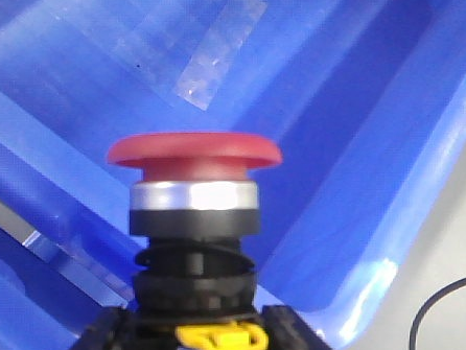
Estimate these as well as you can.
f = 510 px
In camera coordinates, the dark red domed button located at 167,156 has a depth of 4.1 inches.
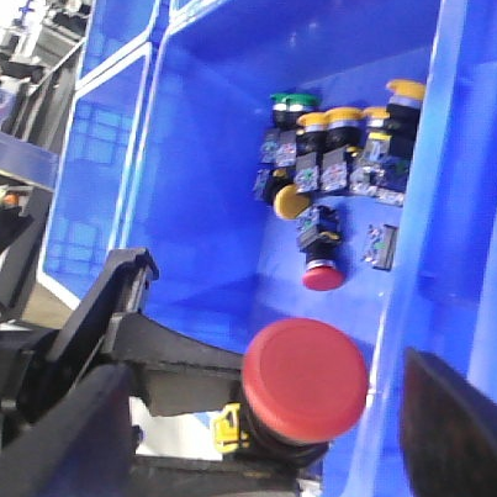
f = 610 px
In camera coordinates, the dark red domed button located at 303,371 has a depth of 7.0 inches.
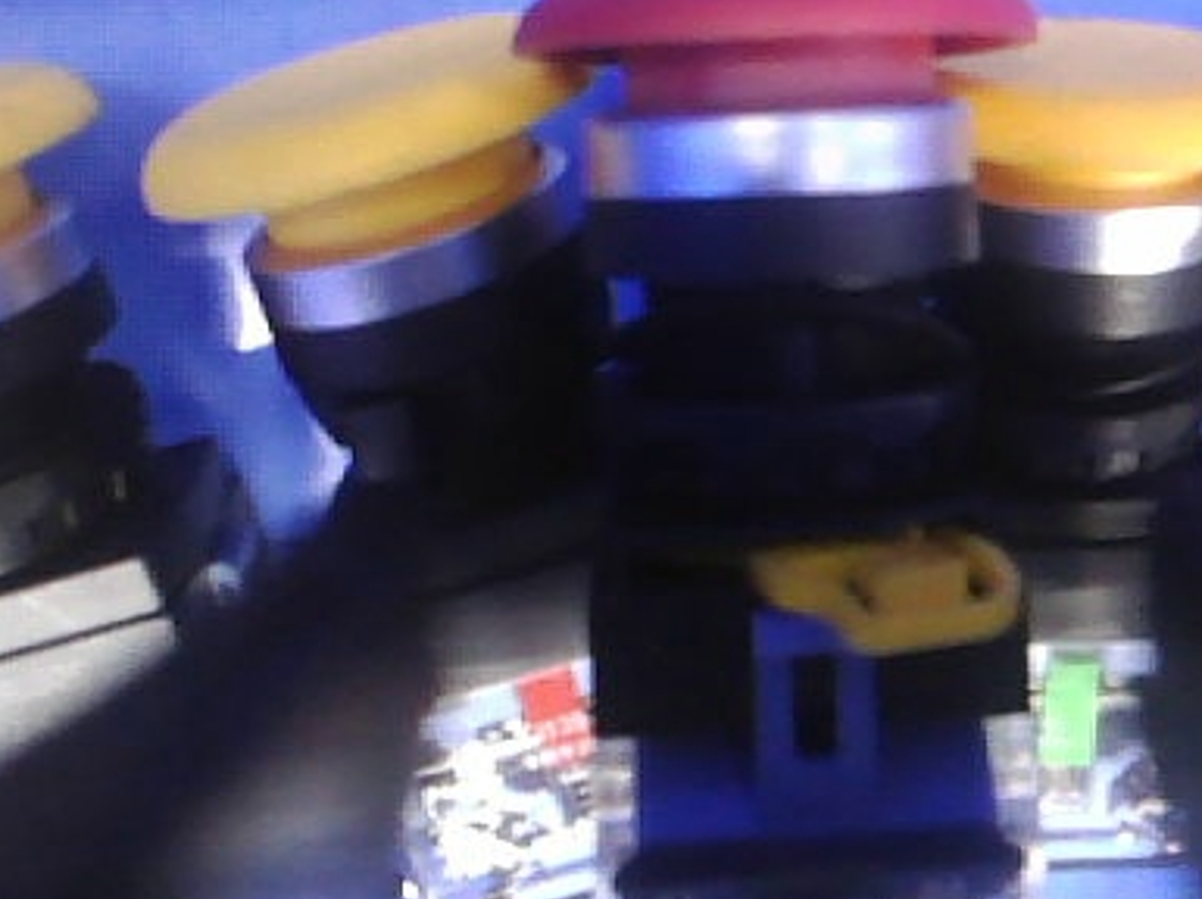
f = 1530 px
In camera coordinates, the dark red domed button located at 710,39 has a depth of 3.9 inches.
